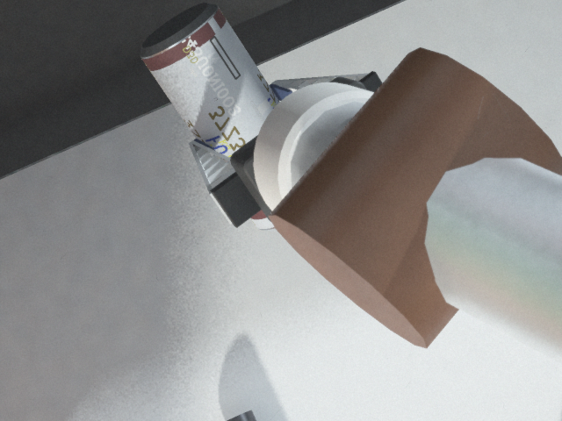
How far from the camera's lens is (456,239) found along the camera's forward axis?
533 millimetres

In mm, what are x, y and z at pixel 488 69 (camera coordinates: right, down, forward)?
(145, -98, 984)

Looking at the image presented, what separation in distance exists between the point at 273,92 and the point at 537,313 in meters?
0.350

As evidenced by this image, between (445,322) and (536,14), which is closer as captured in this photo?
(445,322)

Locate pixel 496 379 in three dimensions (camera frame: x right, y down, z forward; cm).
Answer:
(14.5, 11.3, 94.7)

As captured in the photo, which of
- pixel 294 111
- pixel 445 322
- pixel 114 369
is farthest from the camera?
pixel 114 369

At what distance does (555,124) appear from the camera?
3.207 ft

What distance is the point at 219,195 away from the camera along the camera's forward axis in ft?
2.313

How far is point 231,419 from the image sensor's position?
0.917 meters

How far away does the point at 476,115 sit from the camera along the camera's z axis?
54.8 centimetres

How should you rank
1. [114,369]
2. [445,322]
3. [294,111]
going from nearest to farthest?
[445,322] → [294,111] → [114,369]

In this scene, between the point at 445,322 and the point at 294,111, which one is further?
the point at 294,111

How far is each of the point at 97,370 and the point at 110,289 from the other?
0.055m

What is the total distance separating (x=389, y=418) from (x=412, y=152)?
429 millimetres

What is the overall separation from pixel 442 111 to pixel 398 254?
0.194ft

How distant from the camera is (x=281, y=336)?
0.953m

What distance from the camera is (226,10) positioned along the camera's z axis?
3.187 feet

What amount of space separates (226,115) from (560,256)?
334mm

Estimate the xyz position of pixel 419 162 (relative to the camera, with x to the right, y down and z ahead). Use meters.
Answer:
(0.053, -0.018, 0.545)

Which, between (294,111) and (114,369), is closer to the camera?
(294,111)

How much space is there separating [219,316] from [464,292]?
1.431ft

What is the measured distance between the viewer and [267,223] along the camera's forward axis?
2.739 ft

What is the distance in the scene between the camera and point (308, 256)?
59.8 cm
